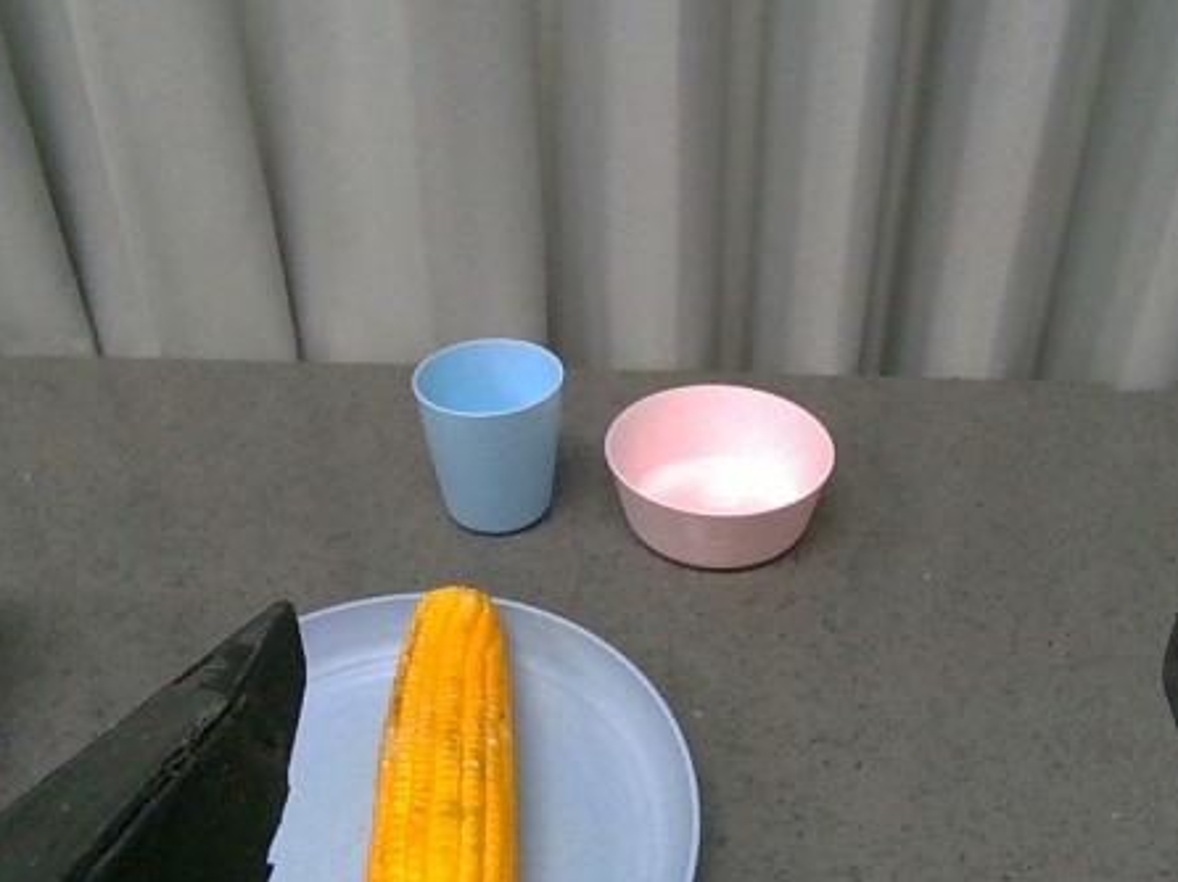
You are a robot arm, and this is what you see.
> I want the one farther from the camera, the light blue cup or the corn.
The light blue cup
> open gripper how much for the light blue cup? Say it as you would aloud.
Seven centimetres
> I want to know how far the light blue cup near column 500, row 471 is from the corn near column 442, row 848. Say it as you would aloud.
Twenty-two centimetres
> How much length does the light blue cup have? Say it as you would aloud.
Eleven centimetres
